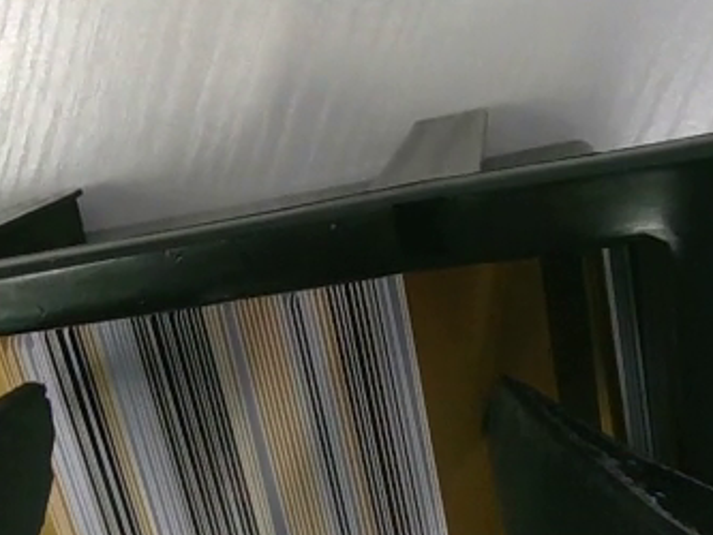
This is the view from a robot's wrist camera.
The distance between the lens and the surface at (13, 33) is 18.1 cm.
The surface at (444, 78) lies at roughly 17.0 cm from the camera.
In the real scene, the surface at (300, 523) and the surface at (249, 172) are separated by 7.5 cm, point to point.
The depth of the surface at (249, 172) minus the depth of the surface at (431, 446) comes out to 3.8 cm.
The surface at (367, 377) has a depth from the camera of 14.3 cm.
The surface at (129, 508) is at a depth of 15.9 cm.
